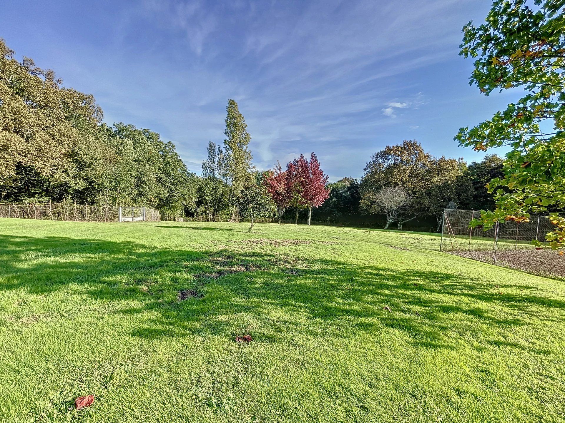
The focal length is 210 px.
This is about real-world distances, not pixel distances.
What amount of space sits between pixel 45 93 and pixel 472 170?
39.9 metres

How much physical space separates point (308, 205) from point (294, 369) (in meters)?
21.4

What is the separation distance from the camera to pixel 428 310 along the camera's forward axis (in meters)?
3.06

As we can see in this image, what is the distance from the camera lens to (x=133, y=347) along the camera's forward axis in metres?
2.03

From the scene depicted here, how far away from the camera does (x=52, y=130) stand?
15.2m

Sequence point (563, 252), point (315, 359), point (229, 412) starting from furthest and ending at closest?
point (563, 252)
point (315, 359)
point (229, 412)

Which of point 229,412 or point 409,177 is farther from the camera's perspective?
point 409,177

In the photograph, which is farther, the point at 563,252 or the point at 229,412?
the point at 563,252

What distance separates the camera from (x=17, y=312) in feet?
8.03

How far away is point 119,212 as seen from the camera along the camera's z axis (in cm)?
1789

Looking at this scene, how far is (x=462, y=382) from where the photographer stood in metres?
1.78

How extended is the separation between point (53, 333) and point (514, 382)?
4302 mm

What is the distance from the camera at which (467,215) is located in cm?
1359

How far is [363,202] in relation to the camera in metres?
26.4

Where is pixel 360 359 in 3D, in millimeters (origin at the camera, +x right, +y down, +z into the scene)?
(731, 1378, 1986)

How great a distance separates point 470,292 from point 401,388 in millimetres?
3335

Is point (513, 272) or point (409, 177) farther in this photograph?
point (409, 177)

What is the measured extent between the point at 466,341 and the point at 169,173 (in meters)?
28.1

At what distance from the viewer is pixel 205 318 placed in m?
2.58

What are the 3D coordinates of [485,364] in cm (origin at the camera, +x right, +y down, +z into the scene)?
(193, 145, 202)

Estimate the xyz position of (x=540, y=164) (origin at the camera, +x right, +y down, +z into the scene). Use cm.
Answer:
(259, -47, 214)

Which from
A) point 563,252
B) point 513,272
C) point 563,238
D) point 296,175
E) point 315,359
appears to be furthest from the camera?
point 296,175

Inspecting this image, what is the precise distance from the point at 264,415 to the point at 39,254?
574cm
